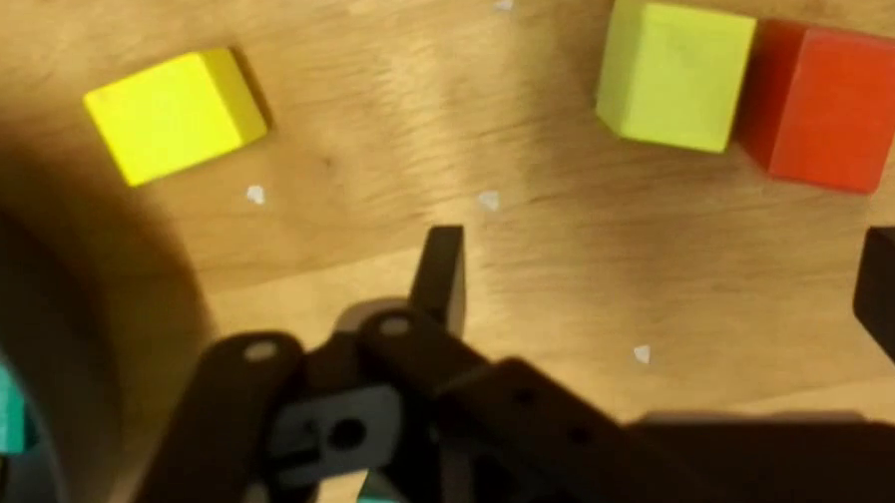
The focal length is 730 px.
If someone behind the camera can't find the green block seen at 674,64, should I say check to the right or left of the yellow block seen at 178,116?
right
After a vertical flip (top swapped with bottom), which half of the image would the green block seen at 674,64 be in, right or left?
right
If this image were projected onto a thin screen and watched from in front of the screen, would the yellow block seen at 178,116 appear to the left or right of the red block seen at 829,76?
left
